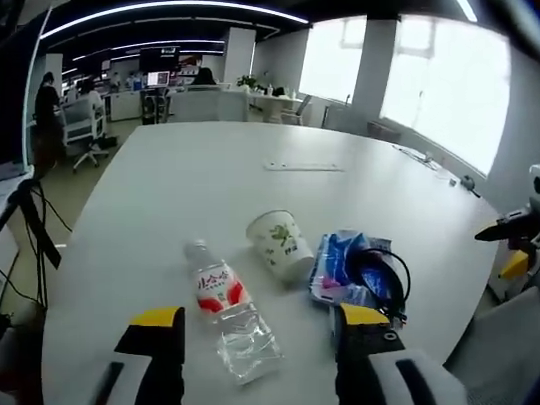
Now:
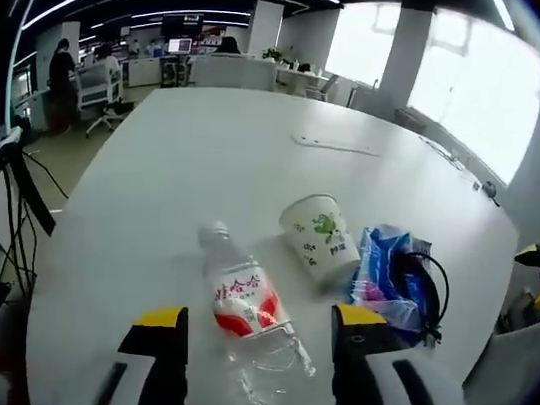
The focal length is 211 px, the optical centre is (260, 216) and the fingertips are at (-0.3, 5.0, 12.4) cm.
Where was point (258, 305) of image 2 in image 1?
[227, 290]
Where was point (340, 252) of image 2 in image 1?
[293, 252]
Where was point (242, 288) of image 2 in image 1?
[215, 280]
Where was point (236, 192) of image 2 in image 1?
[213, 215]
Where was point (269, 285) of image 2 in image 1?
[235, 278]
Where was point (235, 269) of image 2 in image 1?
[210, 268]
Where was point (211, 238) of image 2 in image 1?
[193, 251]
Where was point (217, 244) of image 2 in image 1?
[197, 254]
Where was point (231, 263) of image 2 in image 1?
[207, 265]
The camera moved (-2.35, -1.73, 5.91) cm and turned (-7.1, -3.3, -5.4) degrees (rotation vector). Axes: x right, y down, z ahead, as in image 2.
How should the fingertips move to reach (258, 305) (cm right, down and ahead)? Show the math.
Same point in image 1: (227, 290)
Lens distortion: small
Corrected for the turn = (227, 290) rotated by (7.1, 3.3, 5.4) degrees = (235, 259)
Shift in y = 259 - 305 = -46 px
Pixels from centre = 259 - 216 = 43 px
Depth = (focal length * move down - pixels from centre * move ahead) / shift = (211 * (-1.73) - 43 * 5.91) / (-46) = (-365.03 - 254.13) / (-46) = -619.16 / (-46) = 13.5 cm
Right of the camera: about -0.1 cm
Down from the camera: about 6.1 cm
Offset = (right, down, depth) - fingertips = (-0.1, 6.1, 13.5) - (-0.3, 5.0, 12.4) = (0.2, 1.1, 1.1) cm
Is that point where the fingertips would close? maybe
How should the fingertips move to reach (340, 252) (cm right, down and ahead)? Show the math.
Same point in image 1: (293, 252)
Lens distortion: too large to triangulate
Depth by eye: about 18.1 cm
Right of the camera: about 7.3 cm
Down from the camera: about 3.3 cm
Offset = (right, down, depth) - fingertips = (7.3, 3.3, 18.1) - (-0.3, 5.0, 12.4) = (7.6, -1.7, 5.7) cm
Is that point where the fingertips would close? no
